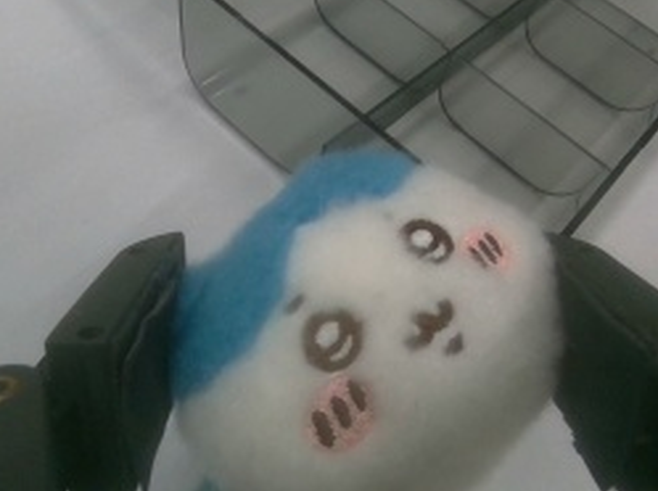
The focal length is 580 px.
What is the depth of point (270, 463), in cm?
6.8
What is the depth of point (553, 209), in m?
0.193
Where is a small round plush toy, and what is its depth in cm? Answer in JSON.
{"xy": [371, 344], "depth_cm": 7.0}
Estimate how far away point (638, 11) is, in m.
0.250
